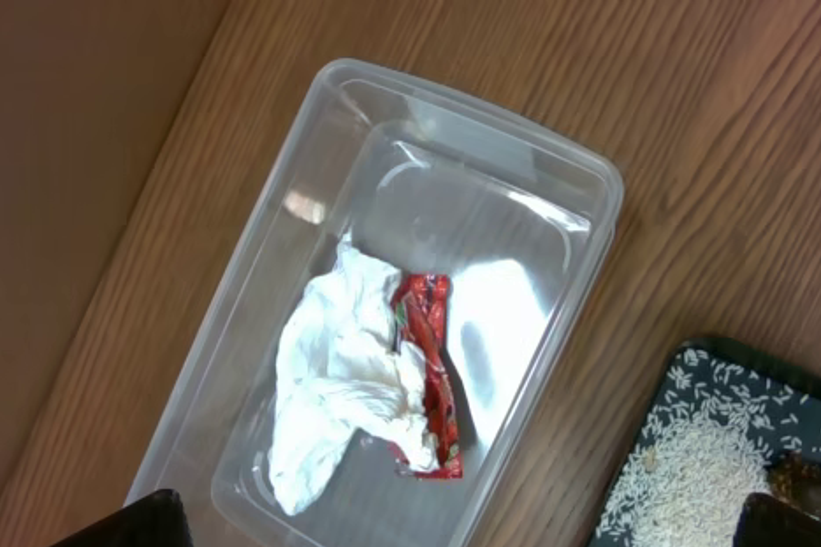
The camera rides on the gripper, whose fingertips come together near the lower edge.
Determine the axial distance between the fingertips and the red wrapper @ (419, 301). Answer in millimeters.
285
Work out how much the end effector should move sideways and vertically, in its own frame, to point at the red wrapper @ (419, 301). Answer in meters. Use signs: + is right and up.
[-0.029, -0.082]
